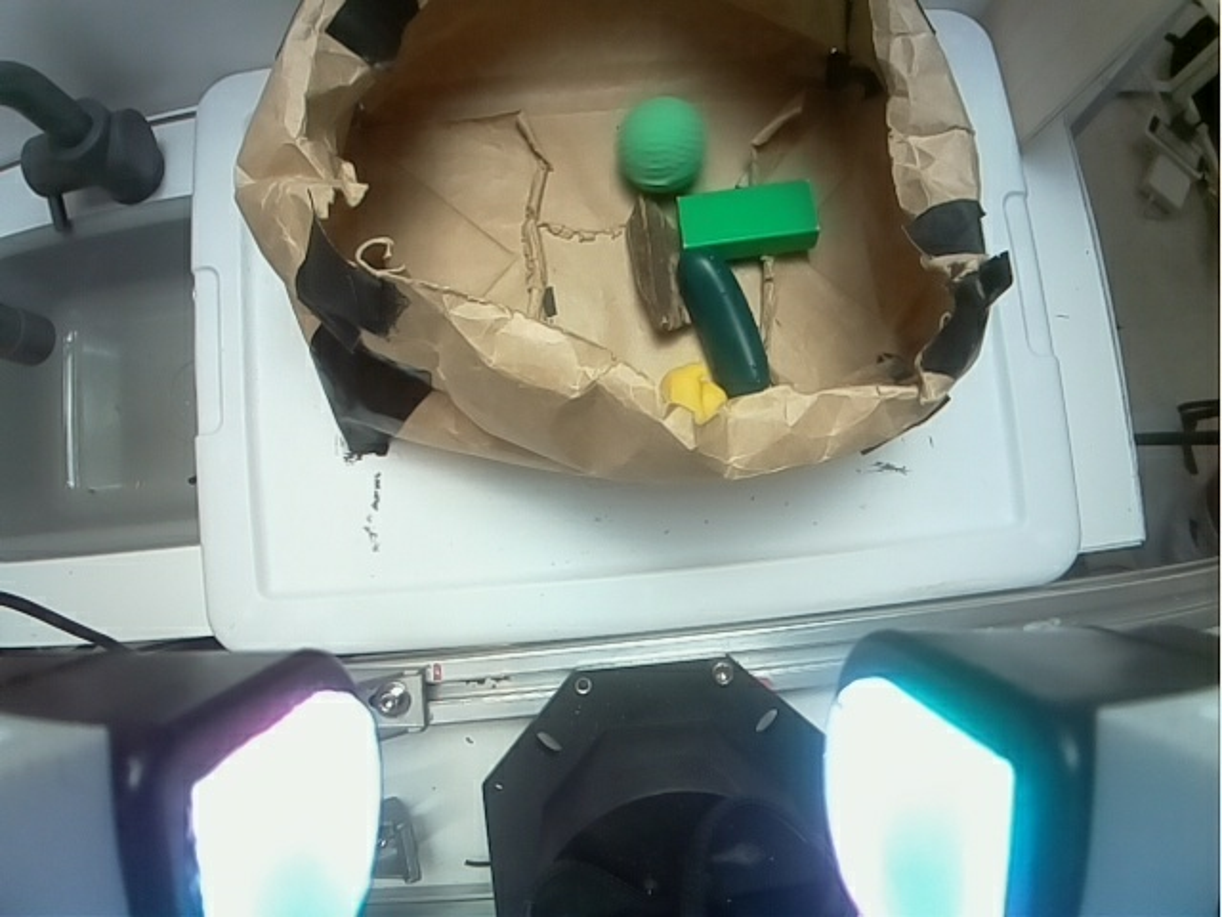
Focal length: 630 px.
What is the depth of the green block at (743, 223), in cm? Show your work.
Real size ~ 6.1 cm
Endpoints: (681, 233), (817, 213)
Apparent size = sqrt((817 - 681)**2 + (233 - 213)**2) = 137 px
Depth = focal length * real size / apparent size = 630 * 6.1 / 137 = 28.1 cm
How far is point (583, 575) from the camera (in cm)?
28.2
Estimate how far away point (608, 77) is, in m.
0.295
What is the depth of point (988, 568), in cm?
27.6
